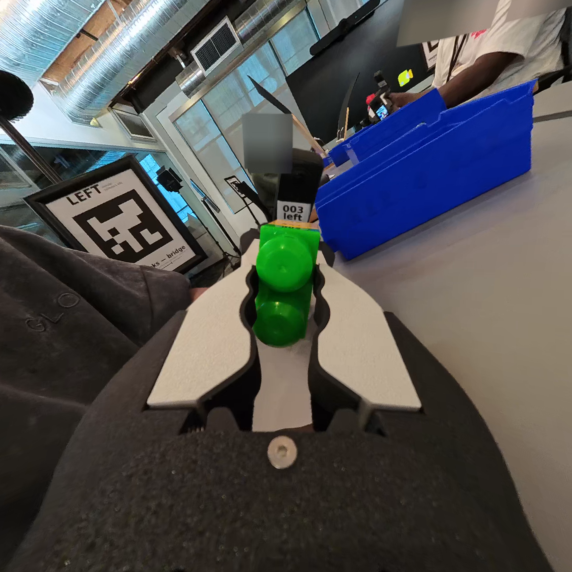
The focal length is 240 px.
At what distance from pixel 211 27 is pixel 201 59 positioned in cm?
63.6

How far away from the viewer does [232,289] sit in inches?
4.10

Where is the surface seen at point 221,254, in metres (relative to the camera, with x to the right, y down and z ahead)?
(-1.287, -0.624, 4.766)

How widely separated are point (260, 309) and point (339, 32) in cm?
416.8

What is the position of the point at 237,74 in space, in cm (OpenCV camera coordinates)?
(-86.8, -377.9, 427.9)

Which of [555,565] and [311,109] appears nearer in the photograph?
[555,565]

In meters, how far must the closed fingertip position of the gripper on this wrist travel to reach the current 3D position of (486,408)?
0.143

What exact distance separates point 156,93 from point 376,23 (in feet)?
11.463

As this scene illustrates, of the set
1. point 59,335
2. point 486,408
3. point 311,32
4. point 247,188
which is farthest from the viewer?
point 311,32

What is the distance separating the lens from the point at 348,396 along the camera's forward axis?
0.065 meters

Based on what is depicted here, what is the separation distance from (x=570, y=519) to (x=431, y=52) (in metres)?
2.192

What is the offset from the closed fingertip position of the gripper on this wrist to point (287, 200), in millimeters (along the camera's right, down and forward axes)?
(2, -87, 129)

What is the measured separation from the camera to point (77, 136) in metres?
2.809

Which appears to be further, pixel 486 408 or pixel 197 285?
pixel 197 285

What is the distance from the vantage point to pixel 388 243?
0.371 m

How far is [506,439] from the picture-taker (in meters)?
0.125

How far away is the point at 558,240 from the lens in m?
0.208

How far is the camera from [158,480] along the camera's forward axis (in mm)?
45

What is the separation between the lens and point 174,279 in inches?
16.85

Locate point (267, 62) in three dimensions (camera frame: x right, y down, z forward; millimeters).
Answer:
(-314, -3888, 4179)

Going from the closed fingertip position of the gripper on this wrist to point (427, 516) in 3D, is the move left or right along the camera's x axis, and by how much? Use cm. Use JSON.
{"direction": "right", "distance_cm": 2.5}

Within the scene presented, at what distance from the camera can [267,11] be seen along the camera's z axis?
3.311 meters

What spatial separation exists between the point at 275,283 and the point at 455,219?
0.328m

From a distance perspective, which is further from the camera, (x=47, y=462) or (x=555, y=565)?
(x=47, y=462)

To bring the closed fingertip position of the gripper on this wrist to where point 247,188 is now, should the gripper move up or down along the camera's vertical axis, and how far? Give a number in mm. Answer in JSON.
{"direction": "up", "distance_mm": 985}

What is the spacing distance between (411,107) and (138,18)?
3210 mm

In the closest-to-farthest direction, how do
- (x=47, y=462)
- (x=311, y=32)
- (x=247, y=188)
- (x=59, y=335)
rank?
(x=47, y=462) < (x=59, y=335) < (x=247, y=188) < (x=311, y=32)
